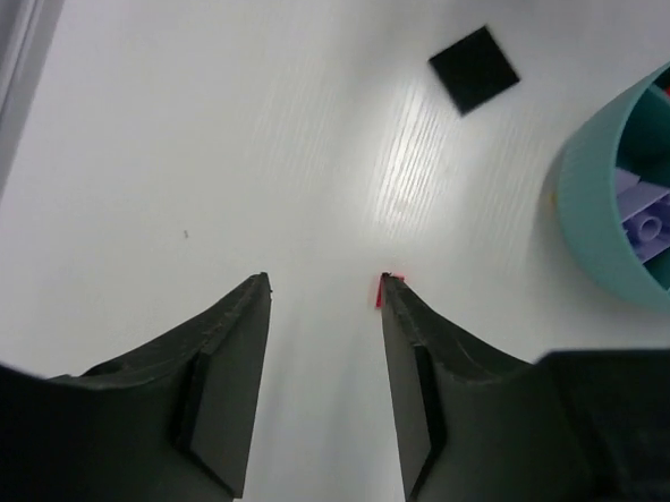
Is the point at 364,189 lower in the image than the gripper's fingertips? no
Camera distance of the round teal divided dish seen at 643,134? 250 millimetres
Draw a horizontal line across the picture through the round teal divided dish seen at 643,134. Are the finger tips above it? no
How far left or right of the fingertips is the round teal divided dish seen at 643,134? right: 177 millimetres
